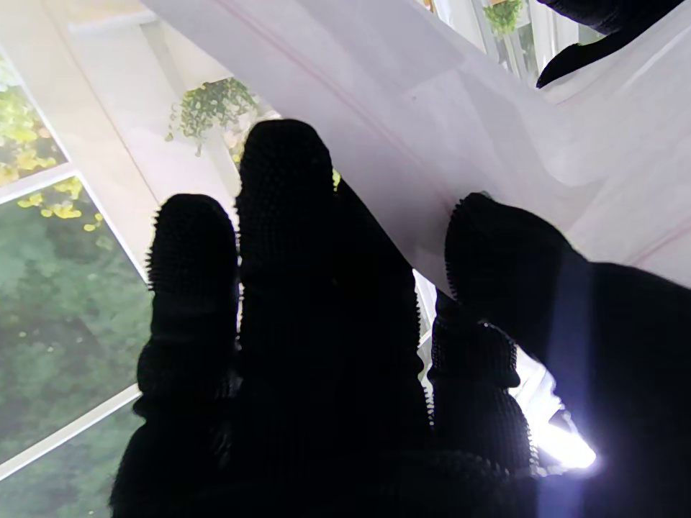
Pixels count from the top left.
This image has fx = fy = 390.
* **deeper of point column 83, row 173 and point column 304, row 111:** Point column 83, row 173.
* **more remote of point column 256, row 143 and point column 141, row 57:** Point column 141, row 57.
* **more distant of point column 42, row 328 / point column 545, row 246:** Point column 42, row 328.
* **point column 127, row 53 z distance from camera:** 35.8 cm.
